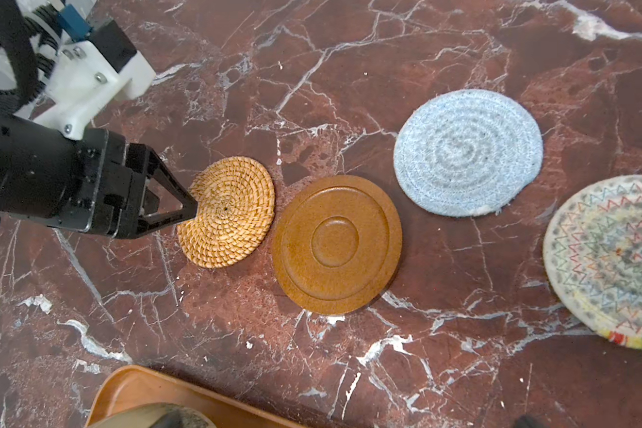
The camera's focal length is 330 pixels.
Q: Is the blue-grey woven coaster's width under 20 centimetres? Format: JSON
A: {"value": true}
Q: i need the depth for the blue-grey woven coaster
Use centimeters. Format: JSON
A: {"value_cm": 26}
